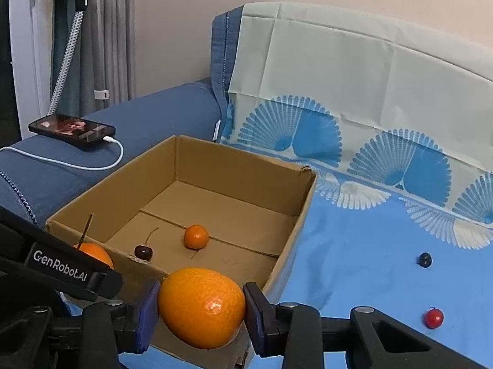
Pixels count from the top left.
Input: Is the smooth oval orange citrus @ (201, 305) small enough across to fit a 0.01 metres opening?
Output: no
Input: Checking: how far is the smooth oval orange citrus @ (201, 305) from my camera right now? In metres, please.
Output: 0.12 metres
